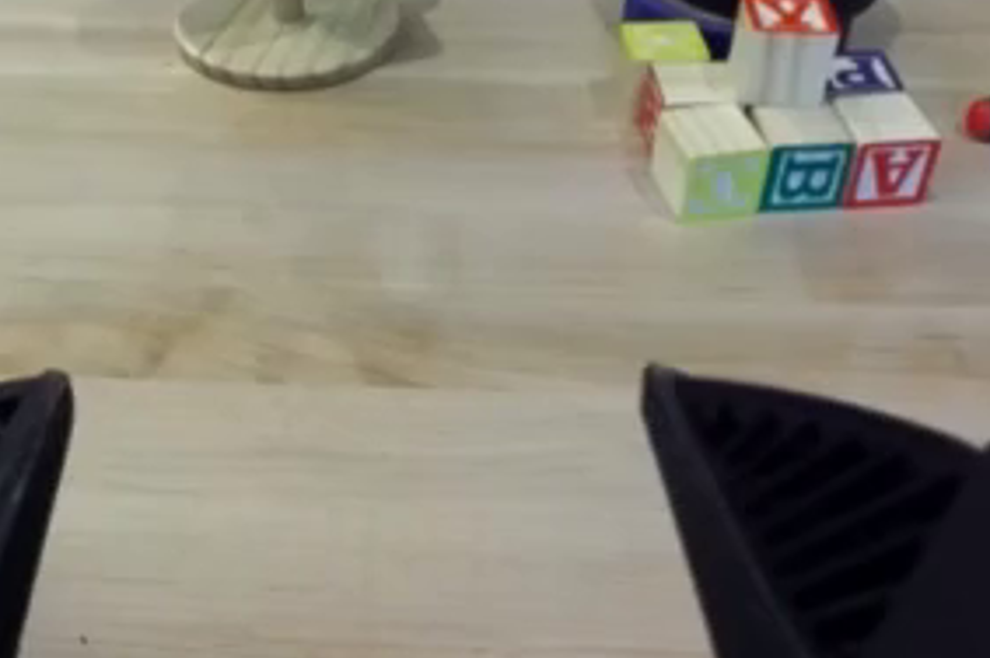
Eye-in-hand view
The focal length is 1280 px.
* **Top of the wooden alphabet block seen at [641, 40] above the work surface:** 3.1 cm
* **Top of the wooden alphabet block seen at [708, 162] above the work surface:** 3.1 cm
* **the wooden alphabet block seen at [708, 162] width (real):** 3.9 cm
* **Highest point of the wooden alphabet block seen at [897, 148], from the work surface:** 3.2 cm
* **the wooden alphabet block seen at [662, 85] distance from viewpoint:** 47.4 cm
